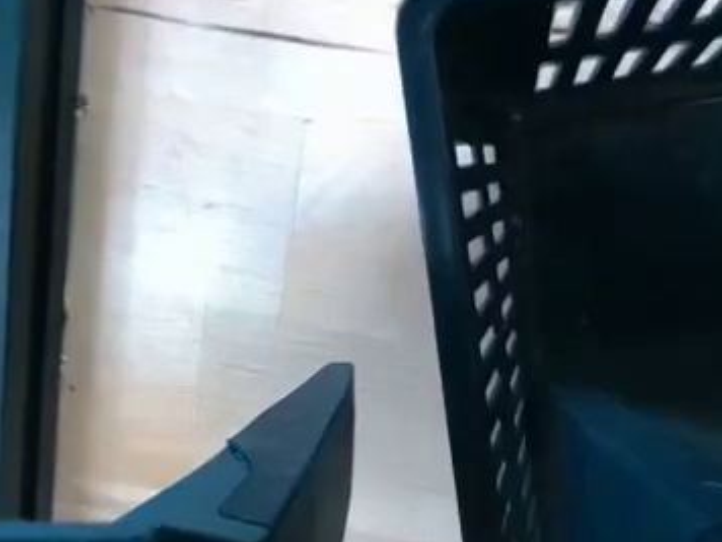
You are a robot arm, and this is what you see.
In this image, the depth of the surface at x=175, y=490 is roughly 6.5 cm.
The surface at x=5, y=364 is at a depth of 14.4 cm.
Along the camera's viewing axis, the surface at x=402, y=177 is 13.6 cm out.
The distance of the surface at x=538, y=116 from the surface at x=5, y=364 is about 12.3 cm.
